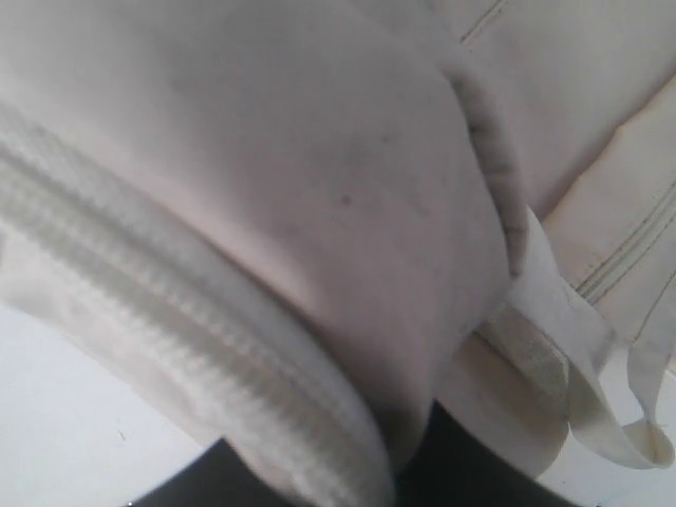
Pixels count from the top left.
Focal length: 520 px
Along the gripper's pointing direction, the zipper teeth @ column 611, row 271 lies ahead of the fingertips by 0.08 metres.
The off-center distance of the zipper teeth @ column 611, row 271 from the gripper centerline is 0.10 metres right.
